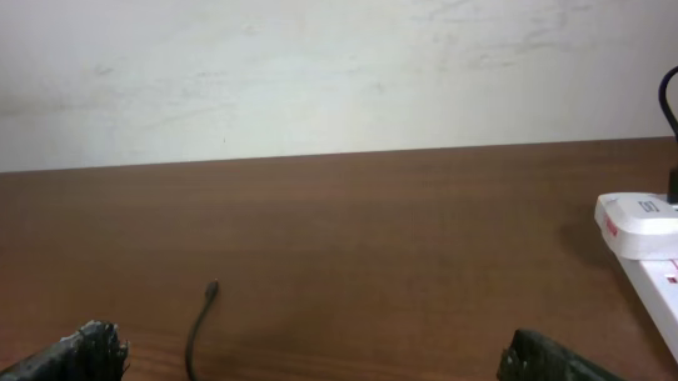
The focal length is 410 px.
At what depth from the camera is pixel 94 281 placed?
1.414 ft

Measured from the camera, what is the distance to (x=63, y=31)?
65.0 centimetres

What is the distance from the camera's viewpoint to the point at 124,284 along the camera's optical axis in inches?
16.48

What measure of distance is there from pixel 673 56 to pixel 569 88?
0.11m

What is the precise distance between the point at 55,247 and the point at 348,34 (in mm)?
490

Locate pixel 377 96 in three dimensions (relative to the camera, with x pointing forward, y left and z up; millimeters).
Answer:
(607, -56, 139)

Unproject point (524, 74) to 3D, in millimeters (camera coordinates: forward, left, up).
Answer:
(556, -247, 155)

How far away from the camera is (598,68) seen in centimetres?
53.7

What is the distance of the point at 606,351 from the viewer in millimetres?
280

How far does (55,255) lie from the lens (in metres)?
0.49

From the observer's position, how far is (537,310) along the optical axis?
319 mm

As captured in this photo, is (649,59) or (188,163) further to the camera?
(188,163)

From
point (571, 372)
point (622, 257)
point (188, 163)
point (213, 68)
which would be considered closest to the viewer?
point (571, 372)

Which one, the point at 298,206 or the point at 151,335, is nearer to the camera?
the point at 151,335

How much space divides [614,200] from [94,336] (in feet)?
1.24

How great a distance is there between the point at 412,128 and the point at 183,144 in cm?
39.8

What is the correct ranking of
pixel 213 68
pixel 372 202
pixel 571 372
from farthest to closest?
pixel 213 68 > pixel 372 202 > pixel 571 372

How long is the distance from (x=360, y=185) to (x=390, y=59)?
0.19m

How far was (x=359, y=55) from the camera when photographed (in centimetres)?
58.4

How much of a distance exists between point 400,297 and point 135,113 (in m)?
0.59

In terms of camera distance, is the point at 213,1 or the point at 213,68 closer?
the point at 213,1

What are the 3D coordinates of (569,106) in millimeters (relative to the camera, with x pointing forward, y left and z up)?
(565, -311, 113)

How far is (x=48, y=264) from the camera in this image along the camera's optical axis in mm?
477
